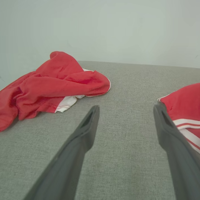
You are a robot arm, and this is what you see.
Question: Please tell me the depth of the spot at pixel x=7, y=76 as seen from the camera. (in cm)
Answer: 86.1 cm.

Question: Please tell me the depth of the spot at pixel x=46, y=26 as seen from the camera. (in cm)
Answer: 65.3 cm.

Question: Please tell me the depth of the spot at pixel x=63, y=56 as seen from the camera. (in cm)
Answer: 36.6 cm.

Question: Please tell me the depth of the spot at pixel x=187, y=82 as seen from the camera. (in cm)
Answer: 31.2 cm.

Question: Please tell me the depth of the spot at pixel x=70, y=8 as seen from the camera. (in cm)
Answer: 58.9 cm.

